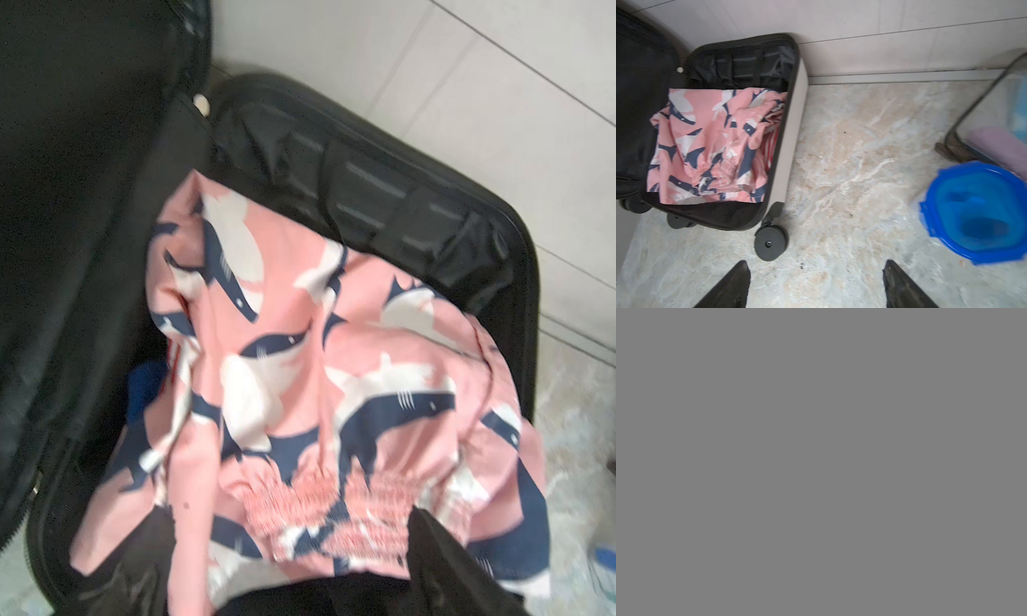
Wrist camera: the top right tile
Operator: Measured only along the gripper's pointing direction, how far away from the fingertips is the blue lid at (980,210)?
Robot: 3.3 inches.
